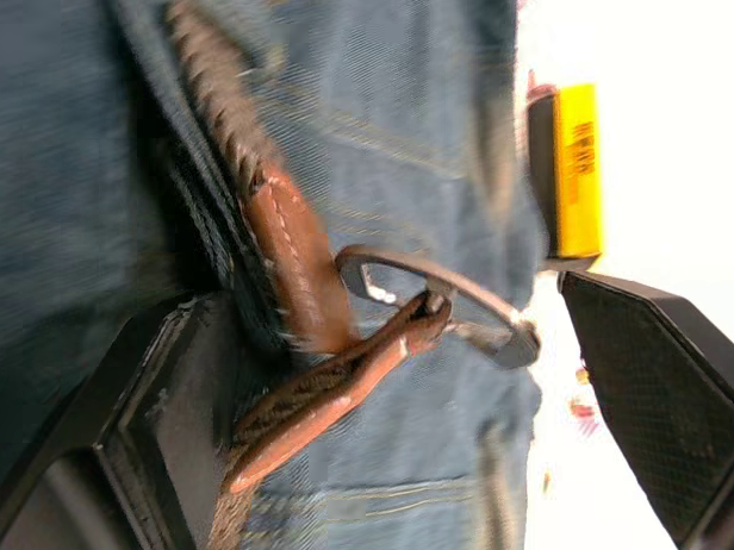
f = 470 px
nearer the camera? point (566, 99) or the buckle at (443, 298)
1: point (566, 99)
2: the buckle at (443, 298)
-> 2: the buckle at (443, 298)
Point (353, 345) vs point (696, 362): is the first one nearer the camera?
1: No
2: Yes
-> 1: No
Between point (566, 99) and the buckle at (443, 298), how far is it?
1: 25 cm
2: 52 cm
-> 2: 52 cm
